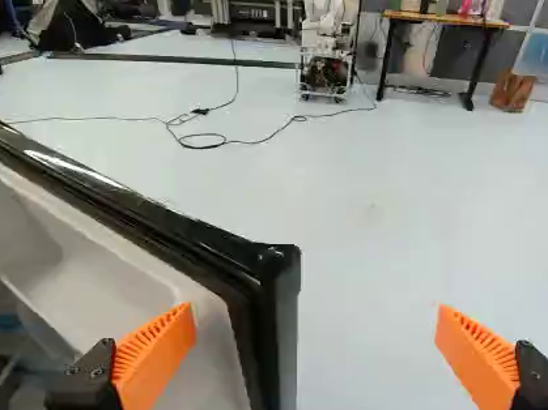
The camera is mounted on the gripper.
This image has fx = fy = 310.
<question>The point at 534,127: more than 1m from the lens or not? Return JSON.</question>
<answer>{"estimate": true}</answer>
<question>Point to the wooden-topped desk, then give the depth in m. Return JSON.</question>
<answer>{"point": [449, 21], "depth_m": 2.62}</answer>
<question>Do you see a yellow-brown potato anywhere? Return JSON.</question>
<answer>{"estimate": false}</answer>
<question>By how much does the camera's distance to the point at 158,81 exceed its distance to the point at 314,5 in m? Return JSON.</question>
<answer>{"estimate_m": 0.87}</answer>
